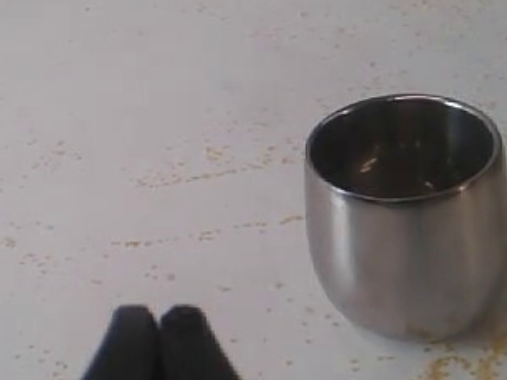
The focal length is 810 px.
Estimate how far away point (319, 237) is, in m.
0.30
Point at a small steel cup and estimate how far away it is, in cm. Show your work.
Location: (407, 177)
Edge pixels: (409, 94), (409, 337)
Apparent span = 337 - 94 = 243 px
Actual span ≈ 9.1 cm
Depth = focal length * actual span / apparent span = 810 * 9.1 / 243 = 30.3 cm
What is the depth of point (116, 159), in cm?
46.0
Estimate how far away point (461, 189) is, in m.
0.27
